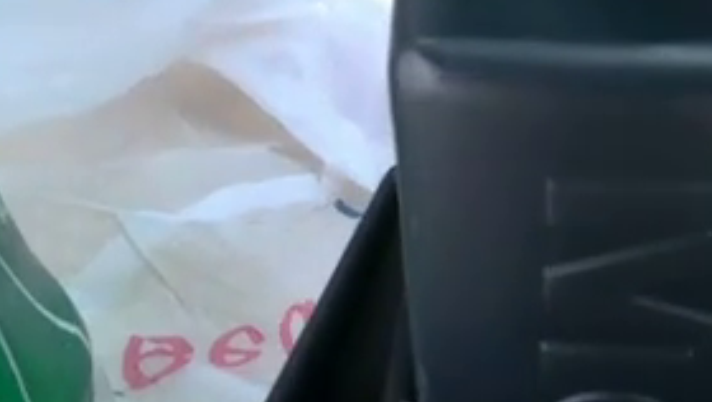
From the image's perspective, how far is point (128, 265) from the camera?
176mm

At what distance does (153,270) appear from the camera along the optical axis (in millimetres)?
174

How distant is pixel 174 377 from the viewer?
0.157m

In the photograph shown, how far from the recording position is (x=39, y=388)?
4.97 inches

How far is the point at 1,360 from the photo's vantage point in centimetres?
12.0

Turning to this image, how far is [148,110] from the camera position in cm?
21.1

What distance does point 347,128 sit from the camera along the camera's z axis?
19.5cm

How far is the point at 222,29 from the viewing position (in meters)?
0.214

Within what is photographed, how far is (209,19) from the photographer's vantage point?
21.4cm
